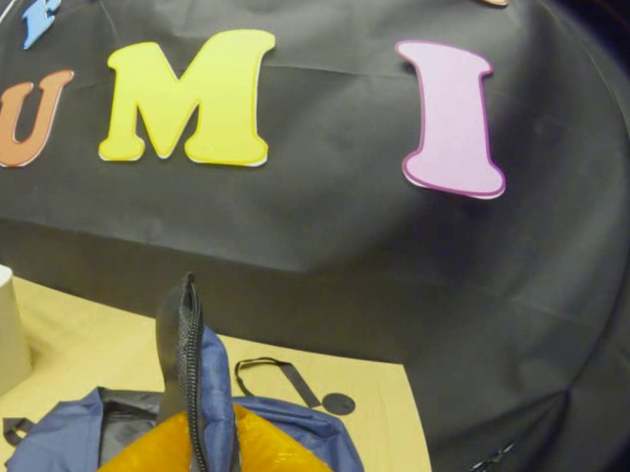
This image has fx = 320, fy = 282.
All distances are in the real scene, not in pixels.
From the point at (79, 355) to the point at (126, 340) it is 3.8 in.
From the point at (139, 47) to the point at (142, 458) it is 28.6 in.
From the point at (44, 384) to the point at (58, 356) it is 3.1 in.
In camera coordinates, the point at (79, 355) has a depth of 14.3 in.
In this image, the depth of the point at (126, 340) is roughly 17.7 in.
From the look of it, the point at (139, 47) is 18.1 in from the camera.
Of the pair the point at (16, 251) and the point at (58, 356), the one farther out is the point at (16, 251).
